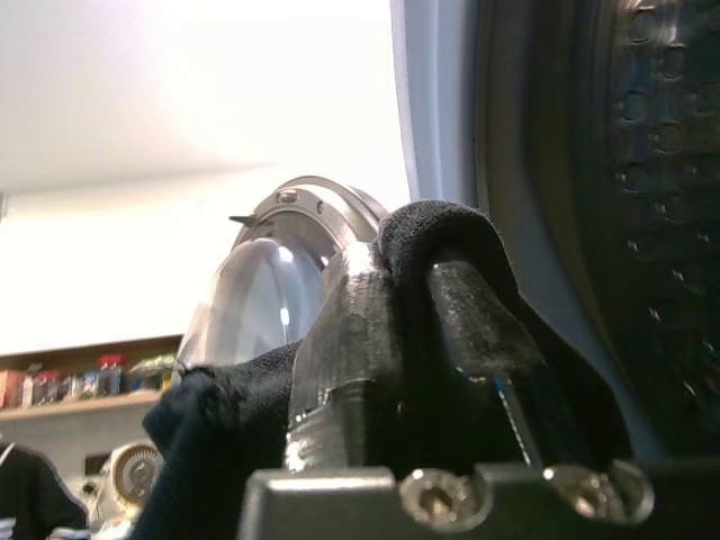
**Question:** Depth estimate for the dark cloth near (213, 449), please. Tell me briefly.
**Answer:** The depth of the dark cloth near (213, 449) is 75 millimeters.

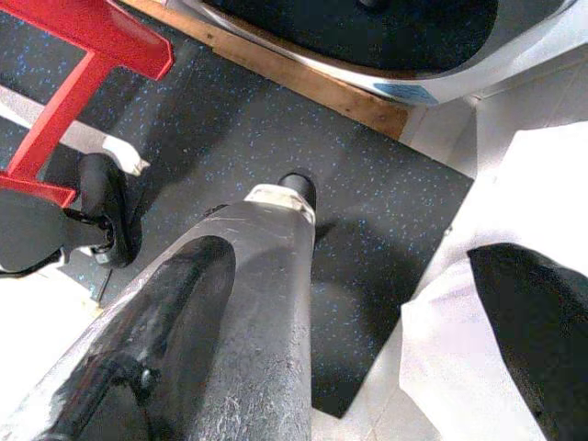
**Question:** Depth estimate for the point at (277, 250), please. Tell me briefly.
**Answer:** The depth of the point at (277, 250) is 165 millimeters.

